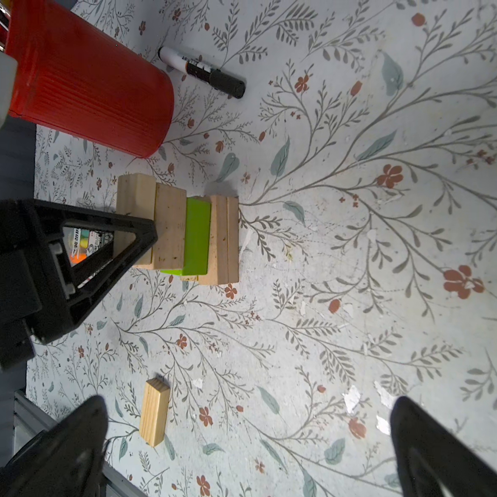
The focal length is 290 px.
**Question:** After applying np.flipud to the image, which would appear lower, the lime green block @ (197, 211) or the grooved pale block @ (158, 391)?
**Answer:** The lime green block.

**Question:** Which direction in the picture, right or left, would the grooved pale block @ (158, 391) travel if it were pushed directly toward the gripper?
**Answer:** Right.

